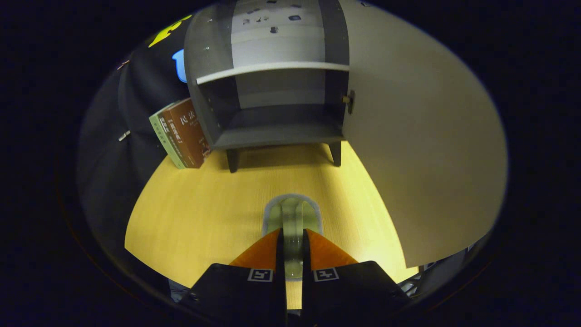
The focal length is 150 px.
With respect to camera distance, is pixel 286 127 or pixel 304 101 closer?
pixel 286 127

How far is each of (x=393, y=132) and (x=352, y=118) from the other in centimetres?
12.7

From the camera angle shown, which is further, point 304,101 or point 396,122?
point 304,101

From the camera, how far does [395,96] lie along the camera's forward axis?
0.382ft

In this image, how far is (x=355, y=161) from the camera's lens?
42.3 cm

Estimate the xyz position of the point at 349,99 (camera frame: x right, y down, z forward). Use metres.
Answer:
(0.104, -0.149, 0.236)

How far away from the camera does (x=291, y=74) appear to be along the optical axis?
394 millimetres

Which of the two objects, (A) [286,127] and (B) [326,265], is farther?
(A) [286,127]

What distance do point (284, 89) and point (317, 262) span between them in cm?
52.7

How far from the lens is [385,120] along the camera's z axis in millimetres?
150

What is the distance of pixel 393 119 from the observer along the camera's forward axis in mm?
134

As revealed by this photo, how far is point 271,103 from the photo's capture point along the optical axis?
1.571 ft

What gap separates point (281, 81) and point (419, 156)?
0.478m

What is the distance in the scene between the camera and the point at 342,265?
70 mm

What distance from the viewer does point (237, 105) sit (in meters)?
0.453

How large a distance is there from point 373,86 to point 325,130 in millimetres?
179

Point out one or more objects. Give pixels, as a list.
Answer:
- yellow tabletop [204, 213]

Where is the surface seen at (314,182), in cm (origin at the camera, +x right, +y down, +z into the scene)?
(5.3, 3.9, 37.1)
